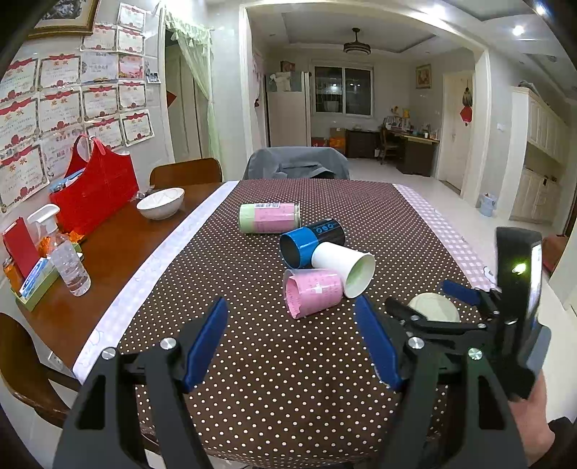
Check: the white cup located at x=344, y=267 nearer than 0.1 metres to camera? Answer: No.
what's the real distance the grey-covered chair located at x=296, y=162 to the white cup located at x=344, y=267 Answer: They're about 0.835 metres apart.
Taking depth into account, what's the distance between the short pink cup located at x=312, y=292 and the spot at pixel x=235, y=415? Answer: About 0.178 metres.
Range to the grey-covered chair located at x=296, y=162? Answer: 1.028 metres, roughly.
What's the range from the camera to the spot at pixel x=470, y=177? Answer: Depth: 2.302 metres.
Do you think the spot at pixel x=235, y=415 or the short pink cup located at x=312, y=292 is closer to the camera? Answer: It's the spot at pixel x=235, y=415.
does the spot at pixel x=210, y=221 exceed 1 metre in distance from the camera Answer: No.
